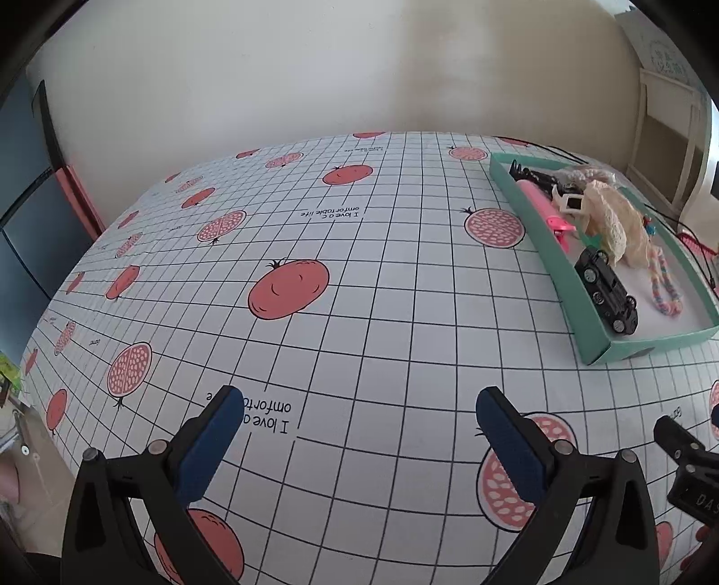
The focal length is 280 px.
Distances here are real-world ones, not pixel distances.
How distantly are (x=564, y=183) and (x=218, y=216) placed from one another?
0.47 metres

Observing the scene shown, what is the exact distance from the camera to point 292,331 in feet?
0.64

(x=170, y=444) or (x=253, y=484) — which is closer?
(x=170, y=444)

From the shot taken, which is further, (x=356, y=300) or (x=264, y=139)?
(x=264, y=139)

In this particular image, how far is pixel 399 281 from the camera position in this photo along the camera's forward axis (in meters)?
0.21

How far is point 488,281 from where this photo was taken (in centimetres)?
19.7

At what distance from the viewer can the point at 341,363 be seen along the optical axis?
0.17 metres

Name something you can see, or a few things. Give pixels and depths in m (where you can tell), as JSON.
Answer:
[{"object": "cream lace cloth", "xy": [607, 216]}, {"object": "pastel braided rope", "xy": [665, 288]}, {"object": "black toy car", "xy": [607, 290]}, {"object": "teal tray", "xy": [589, 333], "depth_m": 0.136}, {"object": "tablecloth", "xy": [360, 279], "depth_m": 0.216}]

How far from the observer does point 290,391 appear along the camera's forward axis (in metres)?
0.17

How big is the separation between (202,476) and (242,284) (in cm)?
19.6

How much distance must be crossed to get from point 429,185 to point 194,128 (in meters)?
0.72

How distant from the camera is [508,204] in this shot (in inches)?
10.36

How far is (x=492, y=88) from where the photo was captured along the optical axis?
0.39m

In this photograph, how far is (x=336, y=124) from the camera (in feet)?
1.76

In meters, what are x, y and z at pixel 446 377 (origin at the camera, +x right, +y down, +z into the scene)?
(0.053, 0.041, 0.156)

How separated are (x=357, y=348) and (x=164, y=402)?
15.9 centimetres

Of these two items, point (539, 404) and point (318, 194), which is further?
point (318, 194)

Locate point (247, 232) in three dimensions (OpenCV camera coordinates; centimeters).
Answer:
(-12.8, -8.8, 29.3)
